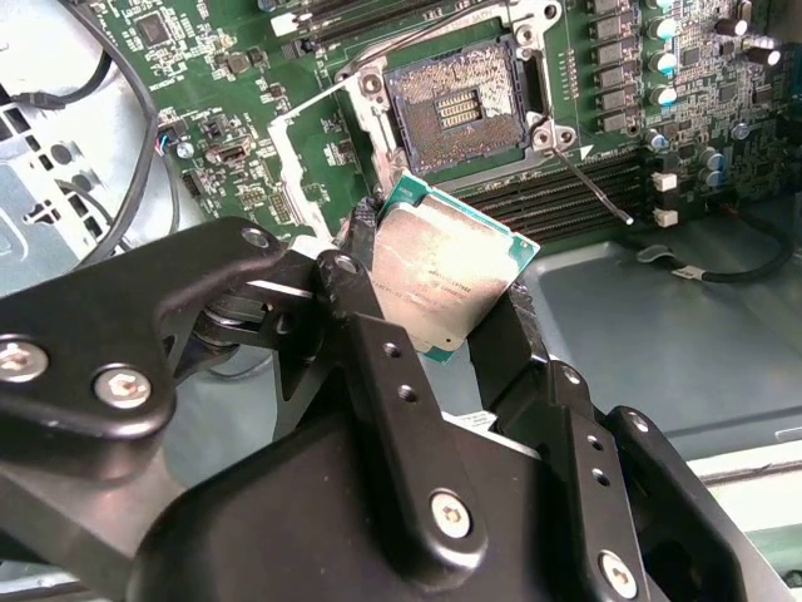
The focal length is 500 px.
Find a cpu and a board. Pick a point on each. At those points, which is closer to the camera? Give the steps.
Cpu: at (454, 257), depth ≈ 14.5 cm
Board: at (201, 75), depth ≈ 22.6 cm
Depths: 14.5 < 22.6
Closer: cpu
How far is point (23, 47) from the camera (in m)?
0.226
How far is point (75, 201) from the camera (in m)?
0.260
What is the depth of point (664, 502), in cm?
9.2
